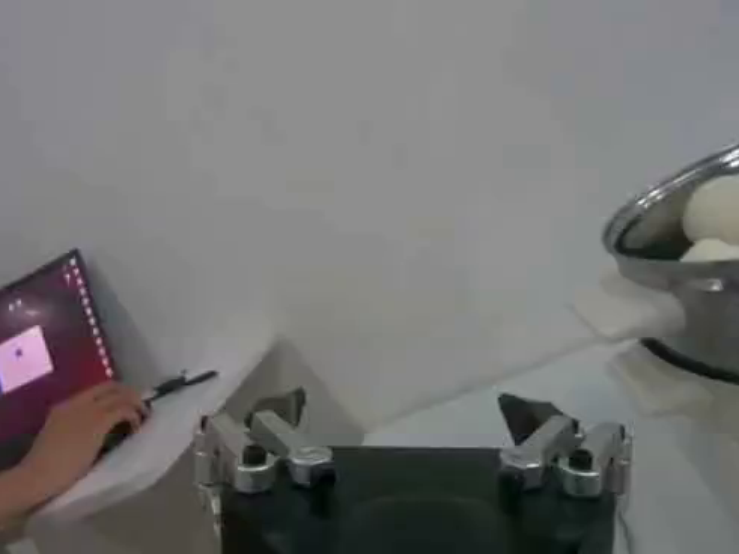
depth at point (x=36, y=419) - 83.3 centimetres.
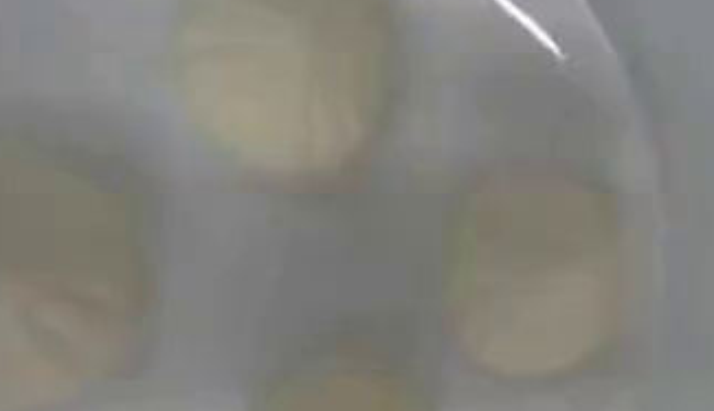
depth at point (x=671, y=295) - 32.5 centimetres.
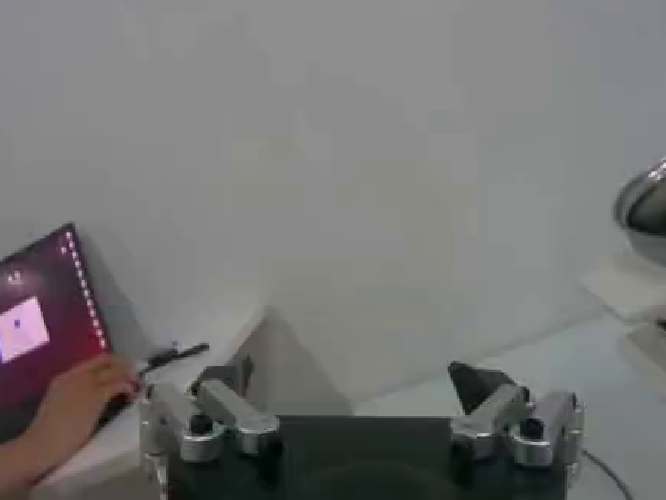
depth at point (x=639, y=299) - 29.0 centimetres.
